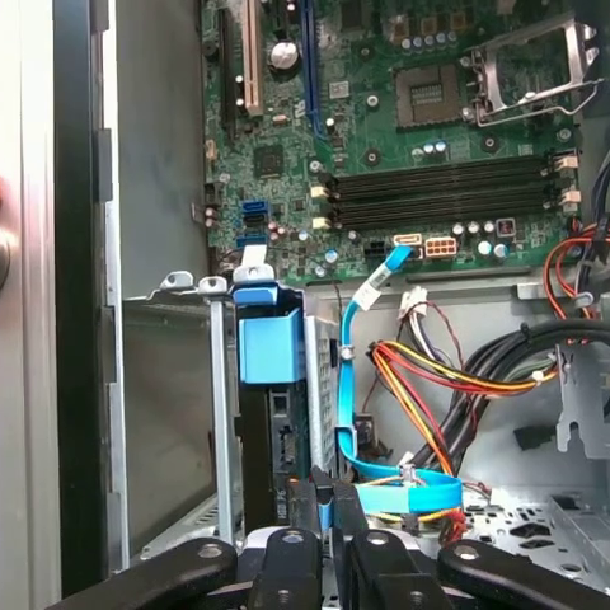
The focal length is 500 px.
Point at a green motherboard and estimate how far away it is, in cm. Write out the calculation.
Pixel: (394, 83)
Opposite edges: (206, 141), (573, 141)
Apparent span = 573 - 206 = 367 px
Real span ~ 24.1 cm
Distance from the camera = focal length * real span / apparent span = 500 * 24.1 / 367 = 32.8 cm
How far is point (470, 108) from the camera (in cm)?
32.2
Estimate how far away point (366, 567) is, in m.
0.101
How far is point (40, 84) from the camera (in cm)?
42.5
